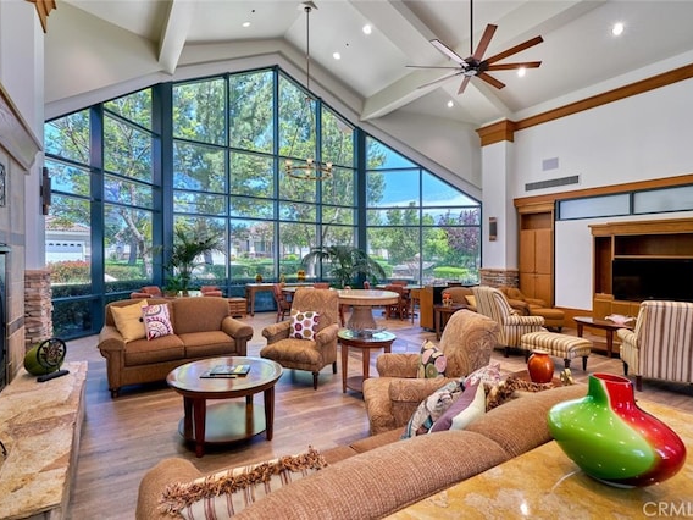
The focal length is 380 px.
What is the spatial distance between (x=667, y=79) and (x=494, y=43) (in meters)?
2.75

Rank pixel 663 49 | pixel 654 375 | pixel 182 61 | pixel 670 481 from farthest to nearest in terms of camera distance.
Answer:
pixel 182 61
pixel 663 49
pixel 654 375
pixel 670 481

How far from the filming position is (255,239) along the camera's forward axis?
9151mm

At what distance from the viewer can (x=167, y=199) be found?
24.8 feet

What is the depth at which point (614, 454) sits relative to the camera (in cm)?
84

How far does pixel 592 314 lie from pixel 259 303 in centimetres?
699

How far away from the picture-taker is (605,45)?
6330 mm

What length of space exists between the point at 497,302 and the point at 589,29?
4.63 meters

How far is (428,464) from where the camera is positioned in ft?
3.21

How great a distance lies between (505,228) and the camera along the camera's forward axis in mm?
8533

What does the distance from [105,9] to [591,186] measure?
884 cm

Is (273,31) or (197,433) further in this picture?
(273,31)

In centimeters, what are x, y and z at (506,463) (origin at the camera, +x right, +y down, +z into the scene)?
(43, 55, 104)

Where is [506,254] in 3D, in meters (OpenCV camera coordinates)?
(3.54, -0.12, 8.56)

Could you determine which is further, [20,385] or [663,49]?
[663,49]

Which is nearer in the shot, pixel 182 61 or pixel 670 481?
pixel 670 481

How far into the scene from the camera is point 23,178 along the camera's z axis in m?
3.27

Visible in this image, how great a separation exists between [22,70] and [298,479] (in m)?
4.51

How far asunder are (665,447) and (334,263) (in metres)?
8.79

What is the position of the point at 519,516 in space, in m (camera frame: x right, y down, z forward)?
(0.36, 0.53, 0.80)

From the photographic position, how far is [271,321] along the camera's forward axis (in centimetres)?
809

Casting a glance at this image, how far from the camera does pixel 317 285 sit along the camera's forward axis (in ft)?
27.5

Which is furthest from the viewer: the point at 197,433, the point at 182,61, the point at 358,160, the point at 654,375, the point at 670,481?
the point at 358,160
